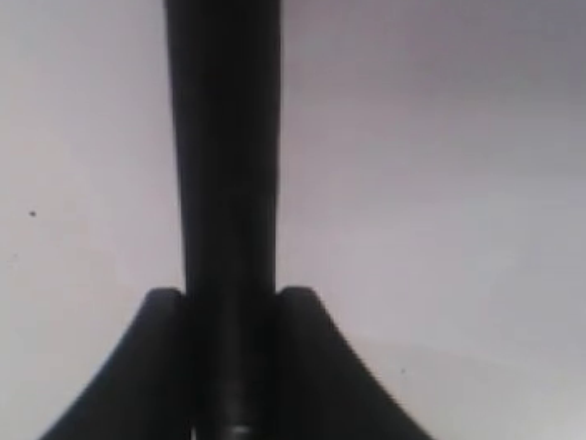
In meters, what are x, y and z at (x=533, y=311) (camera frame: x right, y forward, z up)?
(0.037, 0.134, -0.014)

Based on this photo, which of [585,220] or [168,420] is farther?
[585,220]

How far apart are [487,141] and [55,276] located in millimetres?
115

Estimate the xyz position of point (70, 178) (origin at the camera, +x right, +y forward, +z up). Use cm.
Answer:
(-4.5, 16.4, 0.8)

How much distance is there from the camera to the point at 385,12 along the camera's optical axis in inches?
4.28

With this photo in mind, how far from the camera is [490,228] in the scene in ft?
0.414

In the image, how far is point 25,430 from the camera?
26.2 cm

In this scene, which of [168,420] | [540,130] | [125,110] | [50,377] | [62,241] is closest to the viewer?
[168,420]

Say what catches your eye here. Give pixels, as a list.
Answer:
- brush [218, 68]

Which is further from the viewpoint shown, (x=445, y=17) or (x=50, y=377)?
(x=50, y=377)

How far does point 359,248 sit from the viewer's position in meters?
0.141

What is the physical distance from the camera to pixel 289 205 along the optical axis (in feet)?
0.463

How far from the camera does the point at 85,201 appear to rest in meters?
0.167

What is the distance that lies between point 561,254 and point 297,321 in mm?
43

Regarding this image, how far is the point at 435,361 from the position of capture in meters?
0.152

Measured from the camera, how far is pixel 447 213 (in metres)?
0.128

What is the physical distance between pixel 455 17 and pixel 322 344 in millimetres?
45

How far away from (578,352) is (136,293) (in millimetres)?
90
